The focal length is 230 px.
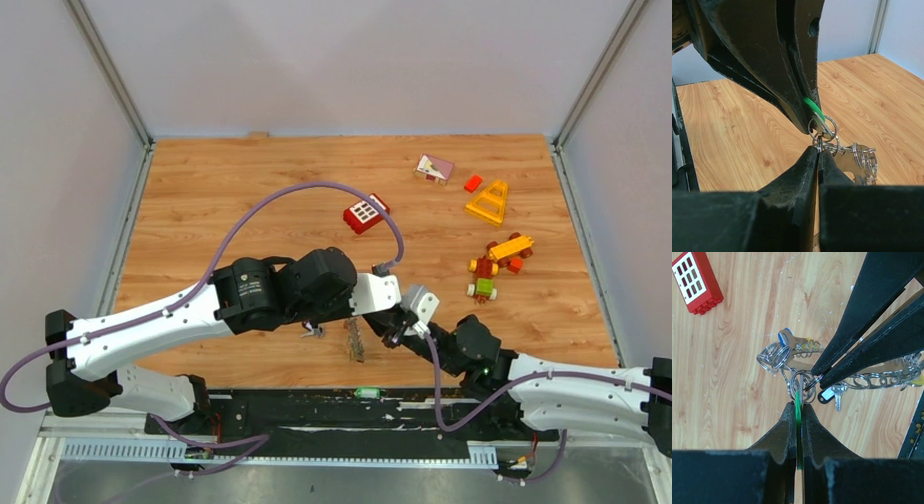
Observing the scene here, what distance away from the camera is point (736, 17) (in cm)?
6.6

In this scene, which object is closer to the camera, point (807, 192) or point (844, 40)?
point (807, 192)

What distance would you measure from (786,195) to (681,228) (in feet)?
0.14

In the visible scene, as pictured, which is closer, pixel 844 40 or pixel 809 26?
pixel 809 26

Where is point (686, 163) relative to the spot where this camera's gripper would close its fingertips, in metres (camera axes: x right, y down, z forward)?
(-0.210, 0.049, 0.281)

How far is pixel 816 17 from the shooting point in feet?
0.32

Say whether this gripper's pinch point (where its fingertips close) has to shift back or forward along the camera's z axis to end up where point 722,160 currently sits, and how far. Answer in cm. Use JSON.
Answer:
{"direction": "forward", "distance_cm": 28.3}

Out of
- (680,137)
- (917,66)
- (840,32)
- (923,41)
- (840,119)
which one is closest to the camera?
(680,137)

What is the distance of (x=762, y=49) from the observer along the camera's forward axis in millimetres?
87

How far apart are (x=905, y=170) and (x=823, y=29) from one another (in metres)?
0.56

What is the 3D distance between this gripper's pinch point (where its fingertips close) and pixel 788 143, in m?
0.32

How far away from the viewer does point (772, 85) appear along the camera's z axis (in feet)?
0.35

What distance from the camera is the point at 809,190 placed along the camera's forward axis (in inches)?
3.40

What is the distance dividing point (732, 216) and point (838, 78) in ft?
2.26

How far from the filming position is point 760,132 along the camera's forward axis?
49.0 cm

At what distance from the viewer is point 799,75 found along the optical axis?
0.11m

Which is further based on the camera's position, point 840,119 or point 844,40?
point 844,40

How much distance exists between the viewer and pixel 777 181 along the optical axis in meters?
0.09

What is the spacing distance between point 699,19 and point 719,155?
38.8 centimetres

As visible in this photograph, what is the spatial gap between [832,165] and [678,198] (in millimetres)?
79

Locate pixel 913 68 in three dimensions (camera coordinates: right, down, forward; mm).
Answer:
(410, -204, 749)

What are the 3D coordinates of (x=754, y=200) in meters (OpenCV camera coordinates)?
(-0.007, 0.013, 0.039)

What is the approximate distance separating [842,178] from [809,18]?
0.07 metres

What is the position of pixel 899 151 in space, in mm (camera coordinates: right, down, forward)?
(216, 53, 454)

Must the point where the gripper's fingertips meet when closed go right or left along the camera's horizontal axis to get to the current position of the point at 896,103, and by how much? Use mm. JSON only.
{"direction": "right", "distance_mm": 258}

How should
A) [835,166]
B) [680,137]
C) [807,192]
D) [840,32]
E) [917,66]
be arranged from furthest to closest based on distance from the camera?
[840,32], [917,66], [680,137], [835,166], [807,192]

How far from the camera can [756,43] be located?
0.08 m
